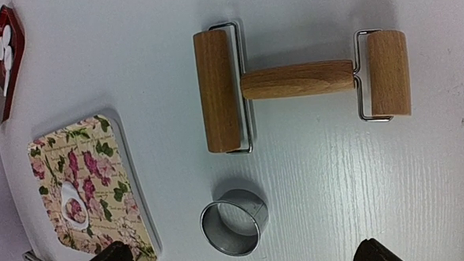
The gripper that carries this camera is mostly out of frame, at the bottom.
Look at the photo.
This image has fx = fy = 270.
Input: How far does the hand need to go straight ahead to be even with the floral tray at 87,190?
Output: 8 inches
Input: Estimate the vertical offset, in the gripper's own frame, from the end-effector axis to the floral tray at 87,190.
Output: 7 inches down
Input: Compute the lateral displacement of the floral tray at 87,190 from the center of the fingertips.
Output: 10 inches to the left
